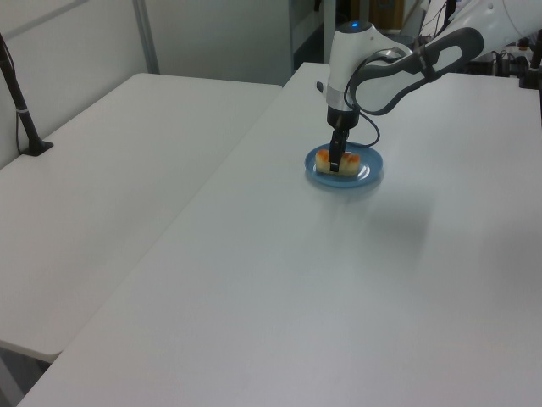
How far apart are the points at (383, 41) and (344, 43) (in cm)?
7.8
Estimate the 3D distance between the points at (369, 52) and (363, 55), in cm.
1.3
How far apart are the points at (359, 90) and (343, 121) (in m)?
0.18
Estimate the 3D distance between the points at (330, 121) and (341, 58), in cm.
16.5
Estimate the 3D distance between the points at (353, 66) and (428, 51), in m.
0.19
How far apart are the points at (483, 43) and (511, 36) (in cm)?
5.0
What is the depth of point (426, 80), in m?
0.95
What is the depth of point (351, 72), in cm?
108.3
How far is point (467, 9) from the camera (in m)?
0.90
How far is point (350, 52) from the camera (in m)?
1.05
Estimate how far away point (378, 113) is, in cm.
103.4
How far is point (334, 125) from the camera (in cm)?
118.8
